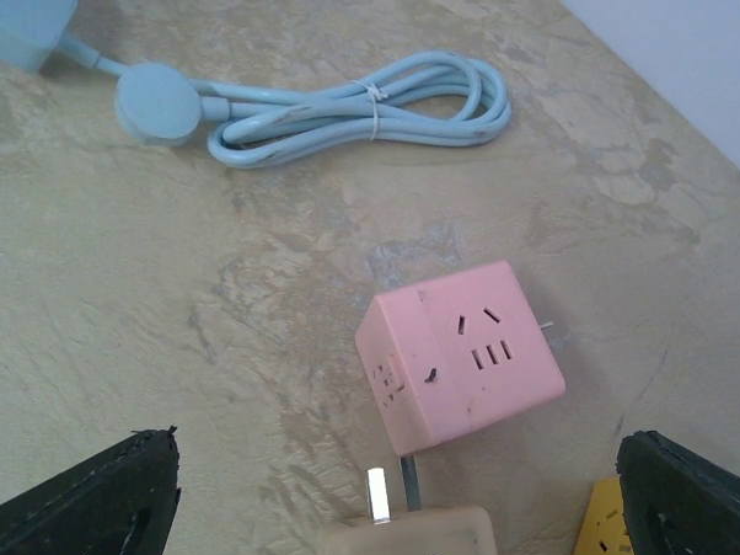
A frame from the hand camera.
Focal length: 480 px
Input: If the image is read out row by row starting from the top, is the white adapter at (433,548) reached before the pink cube socket?
A: yes B: no
Output: B
Input: With y measured downward from the top of the image, whose center has the lower y number, the pink cube socket or the white adapter?
A: the pink cube socket B: the white adapter
Output: A
